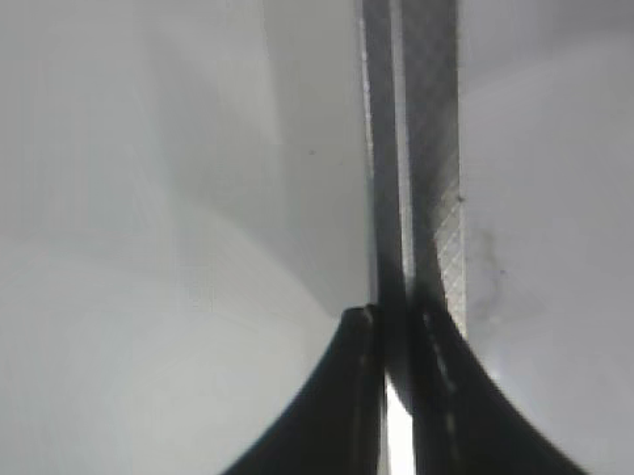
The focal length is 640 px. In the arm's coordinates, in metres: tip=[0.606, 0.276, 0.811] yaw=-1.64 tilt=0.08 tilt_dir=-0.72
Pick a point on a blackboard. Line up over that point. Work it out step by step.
Blackboard: pixel (425, 155)
Going straight down, the gripper lands at: (392, 313)
Error right in the picture ≈ 0.006 m
Error up in the picture ≈ 0.035 m
Picture right, in the arm's axes = (cos(yaw), sin(yaw)) = (cos(-1.64), sin(-1.64)) = (-0.069, -0.998)
Picture up, in the arm's axes = (-sin(yaw), cos(yaw)) = (0.998, -0.069)
Move = error right * picture right + error up * picture up = 0.006 * (-0.069, -0.998) + 0.035 * (0.998, -0.069) = (0.035, -0.008) m
New position = tip + move = (0.606, 0.276) + (0.035, -0.008) = (0.641, 0.268) m
Distance to move = sqrt(0.035^2 + (-0.008)^2) = 0.036 m
Lined up before moving (within 0.02 m)? 0.036 >= 0.02, so no
